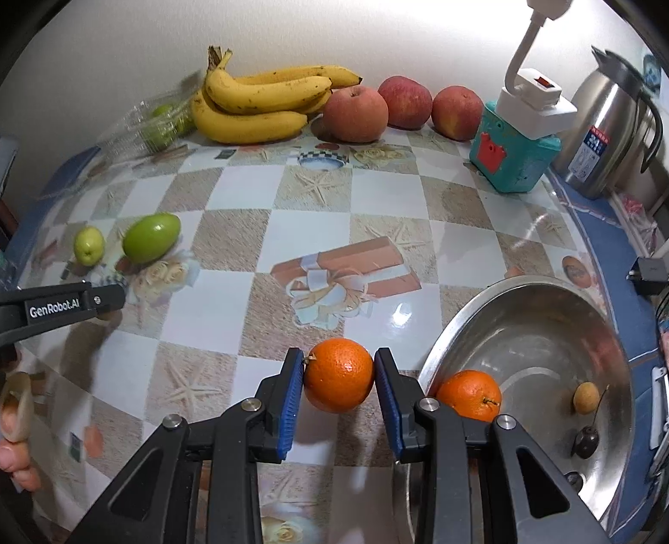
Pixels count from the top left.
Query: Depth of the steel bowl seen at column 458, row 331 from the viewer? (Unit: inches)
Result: About 5.1 in from the camera.
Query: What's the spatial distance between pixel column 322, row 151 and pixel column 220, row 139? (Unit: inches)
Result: It's about 5.0 in.
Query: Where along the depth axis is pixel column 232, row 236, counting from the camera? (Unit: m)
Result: Its depth is about 0.201 m.
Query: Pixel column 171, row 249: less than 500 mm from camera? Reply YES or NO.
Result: YES
